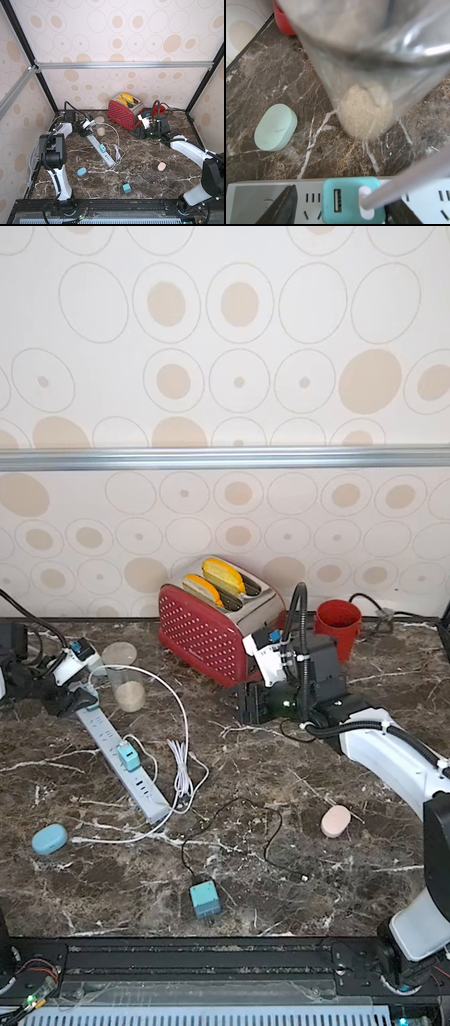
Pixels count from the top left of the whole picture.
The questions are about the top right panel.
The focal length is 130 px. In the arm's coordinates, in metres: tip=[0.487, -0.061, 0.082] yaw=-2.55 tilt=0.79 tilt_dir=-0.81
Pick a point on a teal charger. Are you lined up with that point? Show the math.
Teal charger: at (352, 200)
Spot straight below the gripper: (338, 191)
Error right in the image ≈ 0.011 m
Error up in the image ≈ -0.002 m
Image right, in the arm's axes = (cos(yaw), sin(yaw)) = (cos(-2.55), sin(-2.55)) = (-0.830, -0.558)
Image up, in the arm's axes = (-sin(yaw), cos(yaw)) = (0.558, -0.830)
Move = error right × image right + error up × image up = 0.011 × (-0.830, -0.558) + (-0.002) × (0.558, -0.830) = (-0.010, -0.004) m
Target = tip + move = (0.487, -0.061) + (-0.010, -0.004) = (0.477, -0.065) m
Length of the move = √((-0.010)² + (-0.004)²) = 0.011 m
Lined up (within 0.02 m)? 0.011 < 0.02, so yes
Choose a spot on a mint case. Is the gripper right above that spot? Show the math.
Mint case: at (275, 127)
Spot straight below the gripper: (338, 191)
Error right in the image ≈ -0.086 m
Error up in the image ≈ 0.058 m
Image right, in the arm's axes = (cos(yaw), sin(yaw)) = (cos(-2.55), sin(-2.55)) = (-0.830, -0.558)
Image up, in the arm's axes = (-sin(yaw), cos(yaw)) = (0.558, -0.830)
Move = error right × image right + error up × image up = -0.086 × (-0.830, -0.558) + 0.058 × (0.558, -0.830) = (0.104, 0.000) m
Target = tip + move = (0.487, -0.061) + (0.104, 0.000) = (0.591, -0.061) m
Length of the move = √(0.104² + 0.000²) = 0.104 m
Lined up (within 0.02 m)? 0.104 ≥ 0.02, so no
